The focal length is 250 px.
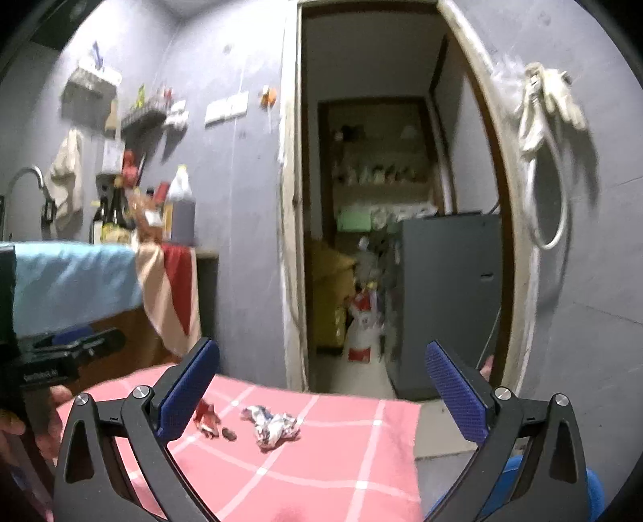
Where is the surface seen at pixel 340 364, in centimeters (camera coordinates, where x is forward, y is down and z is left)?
(150.0, 62.4, -13.7)

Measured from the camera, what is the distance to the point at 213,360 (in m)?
0.10

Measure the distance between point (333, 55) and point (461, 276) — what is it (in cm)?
165.8

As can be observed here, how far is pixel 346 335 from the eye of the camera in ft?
5.25

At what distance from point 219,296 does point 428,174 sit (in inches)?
69.53

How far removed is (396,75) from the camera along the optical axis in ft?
4.72

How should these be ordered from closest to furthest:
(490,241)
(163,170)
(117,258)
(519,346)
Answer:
(117,258), (519,346), (163,170), (490,241)

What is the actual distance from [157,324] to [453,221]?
3.534 feet

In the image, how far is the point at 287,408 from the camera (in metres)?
0.32

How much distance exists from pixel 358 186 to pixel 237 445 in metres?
1.89

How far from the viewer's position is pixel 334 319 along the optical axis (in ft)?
5.25

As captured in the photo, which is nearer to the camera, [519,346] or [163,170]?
[519,346]

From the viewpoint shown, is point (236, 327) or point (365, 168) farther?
point (365, 168)

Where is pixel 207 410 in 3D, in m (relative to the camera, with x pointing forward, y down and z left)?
(0.268, 0.193, 0.149)

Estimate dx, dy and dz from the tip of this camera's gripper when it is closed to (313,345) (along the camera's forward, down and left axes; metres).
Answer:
(0.691, 0.232, 0.019)

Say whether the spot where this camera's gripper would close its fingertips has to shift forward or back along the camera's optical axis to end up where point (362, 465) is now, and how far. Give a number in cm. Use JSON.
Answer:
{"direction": "forward", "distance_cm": 5.3}

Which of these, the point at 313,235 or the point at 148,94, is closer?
the point at 148,94

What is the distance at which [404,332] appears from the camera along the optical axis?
961 millimetres

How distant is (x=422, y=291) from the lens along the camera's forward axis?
94.1 centimetres

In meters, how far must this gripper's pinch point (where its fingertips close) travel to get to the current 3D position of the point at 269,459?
0.20

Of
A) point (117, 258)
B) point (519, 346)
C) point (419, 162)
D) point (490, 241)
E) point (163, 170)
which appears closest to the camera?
point (117, 258)

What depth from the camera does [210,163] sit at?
2.334 feet

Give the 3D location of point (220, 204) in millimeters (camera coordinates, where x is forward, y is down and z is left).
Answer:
(708, -197, 307)

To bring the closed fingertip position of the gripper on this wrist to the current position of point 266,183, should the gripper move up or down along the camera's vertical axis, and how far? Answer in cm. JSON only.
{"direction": "up", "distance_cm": 28.0}

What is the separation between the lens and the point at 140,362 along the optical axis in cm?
39.2

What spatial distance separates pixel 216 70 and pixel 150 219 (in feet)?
2.18

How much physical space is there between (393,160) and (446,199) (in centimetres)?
53.1
